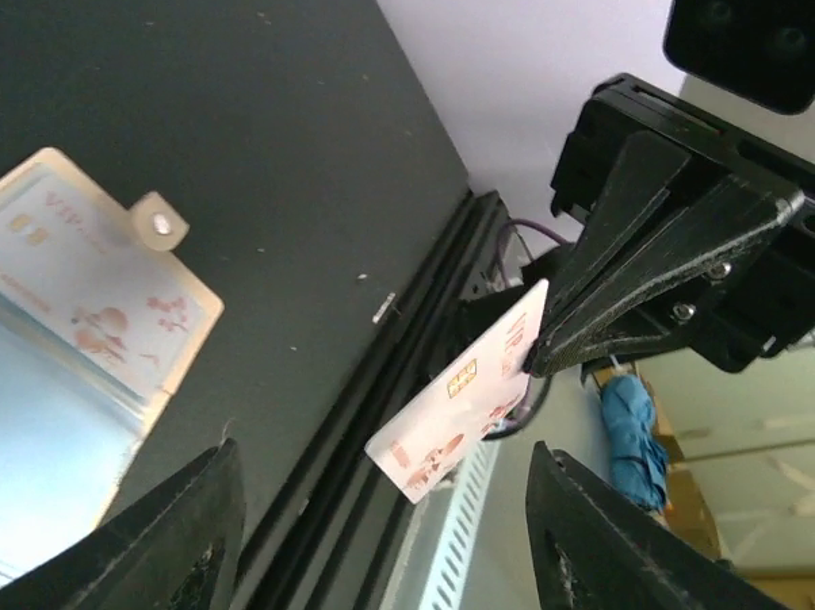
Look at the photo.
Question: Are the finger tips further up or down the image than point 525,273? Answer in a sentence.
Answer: The finger tips are further down in the image.

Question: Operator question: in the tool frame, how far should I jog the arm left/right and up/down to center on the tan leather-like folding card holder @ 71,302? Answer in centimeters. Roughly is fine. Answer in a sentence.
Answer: The in-plane displacement from the gripper axis to the tan leather-like folding card holder @ 71,302 amounts to 12 cm to the left and 2 cm down.

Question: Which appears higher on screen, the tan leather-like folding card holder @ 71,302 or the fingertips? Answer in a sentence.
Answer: The tan leather-like folding card holder @ 71,302 is higher in the shot.

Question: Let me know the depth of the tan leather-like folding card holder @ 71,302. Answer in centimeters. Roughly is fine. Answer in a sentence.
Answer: The tan leather-like folding card holder @ 71,302 sits 20 cm from the camera.

